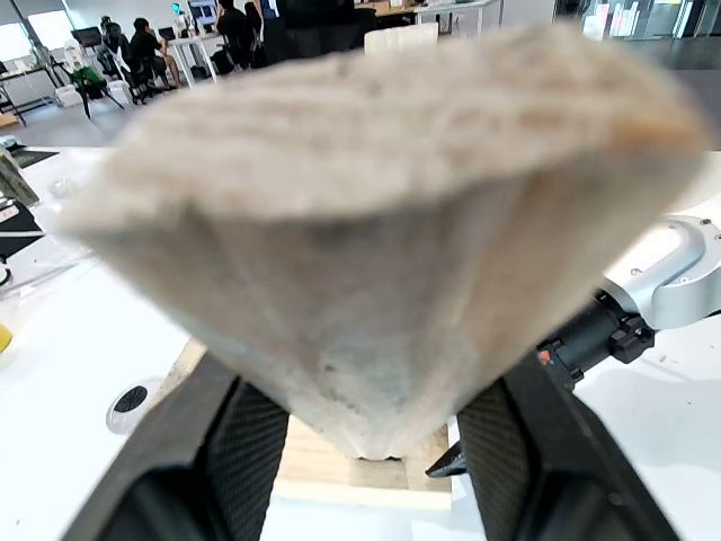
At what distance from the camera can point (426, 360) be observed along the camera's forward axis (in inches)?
2.34

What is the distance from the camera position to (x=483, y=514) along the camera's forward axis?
72mm

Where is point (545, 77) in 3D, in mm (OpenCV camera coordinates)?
(21, -26, 40)

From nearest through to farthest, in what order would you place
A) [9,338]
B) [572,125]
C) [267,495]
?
1. [572,125]
2. [267,495]
3. [9,338]

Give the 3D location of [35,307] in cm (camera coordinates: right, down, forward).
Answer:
(-38.1, 1.5, 38.9)

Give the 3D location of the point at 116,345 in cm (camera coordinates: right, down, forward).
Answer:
(-24.4, 5.0, 33.3)

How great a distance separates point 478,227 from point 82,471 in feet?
1.083

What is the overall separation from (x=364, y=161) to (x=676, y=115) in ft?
0.113

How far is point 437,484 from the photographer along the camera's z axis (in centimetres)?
21.0

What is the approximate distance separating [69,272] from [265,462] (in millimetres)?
512

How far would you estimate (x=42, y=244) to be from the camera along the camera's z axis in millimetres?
485

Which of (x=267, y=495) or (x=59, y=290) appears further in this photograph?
(x=59, y=290)

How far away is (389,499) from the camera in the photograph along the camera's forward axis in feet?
0.686

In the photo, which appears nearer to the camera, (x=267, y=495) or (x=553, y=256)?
(x=553, y=256)

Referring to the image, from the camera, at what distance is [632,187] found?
0.124 ft

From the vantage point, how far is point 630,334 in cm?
19.3

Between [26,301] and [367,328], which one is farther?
[26,301]

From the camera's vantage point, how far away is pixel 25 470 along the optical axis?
24.9cm

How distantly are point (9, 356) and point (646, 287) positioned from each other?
1.747 feet

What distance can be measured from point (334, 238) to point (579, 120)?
30mm

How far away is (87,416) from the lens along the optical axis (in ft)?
0.910

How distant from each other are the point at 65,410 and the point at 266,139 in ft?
1.177

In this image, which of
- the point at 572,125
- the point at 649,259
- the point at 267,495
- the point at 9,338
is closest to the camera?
the point at 572,125
